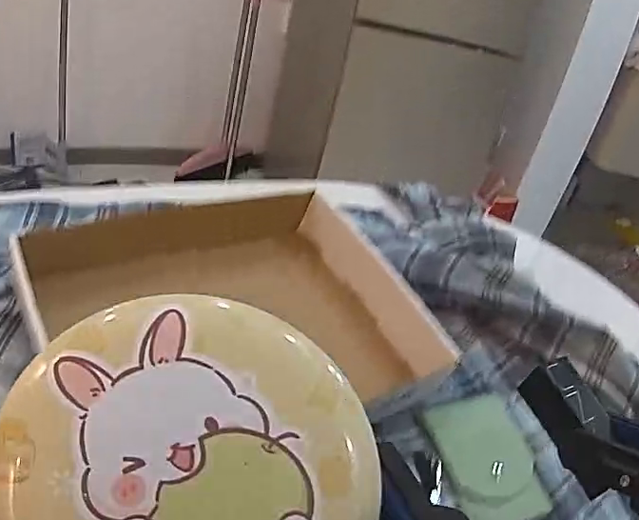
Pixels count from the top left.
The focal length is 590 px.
[INFO] viewer distance to the point at [619, 43]: 1.62 meters
[INFO] d(the point at [342, 26], the point at [562, 333]): 1.11 meters
[INFO] the point at [88, 30] distance from lens: 1.51 meters
[INFO] straight-line distance the point at [402, 253] to the point at [222, 480]: 0.40 meters
[INFO] the point at [332, 37] camera distance: 1.42 meters
[INFO] the point at [402, 253] depth (from camera): 0.48 meters
